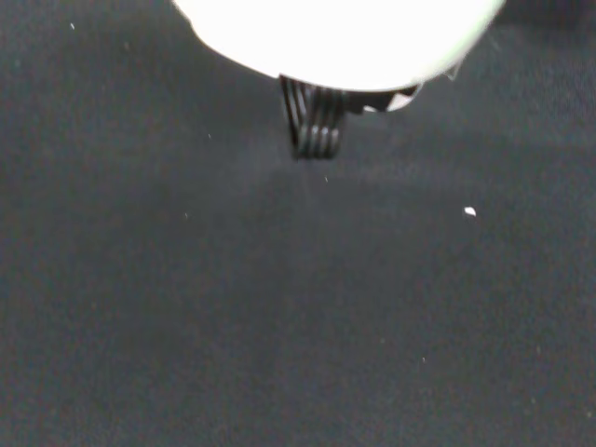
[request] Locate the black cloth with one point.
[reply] column 299, row 317
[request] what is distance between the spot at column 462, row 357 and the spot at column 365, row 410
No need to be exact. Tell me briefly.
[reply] Somewhere around 4 centimeters.
